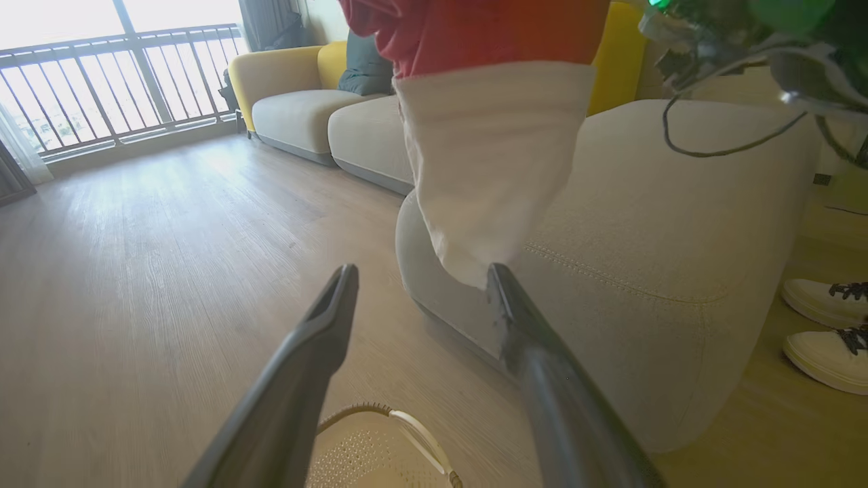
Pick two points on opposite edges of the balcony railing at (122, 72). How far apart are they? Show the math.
Real size ≈ 79.2 cm
Opposite edges: (117, 35), (131, 138)
Size in the image = √((131 − 117)² + (138 − 35)²) = 104 px
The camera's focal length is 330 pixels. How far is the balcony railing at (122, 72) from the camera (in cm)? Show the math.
Depth = focal length × real size ÷ size in the image = 330 × 79.2 ÷ 104 = 251.3 cm
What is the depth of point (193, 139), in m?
2.872
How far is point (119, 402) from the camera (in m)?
0.687
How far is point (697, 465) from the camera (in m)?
0.496
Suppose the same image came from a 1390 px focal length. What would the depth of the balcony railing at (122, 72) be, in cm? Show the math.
Depth = focal length × real size ÷ size in the image = 1390 × 79.2 ÷ 104 = 1058.5 cm
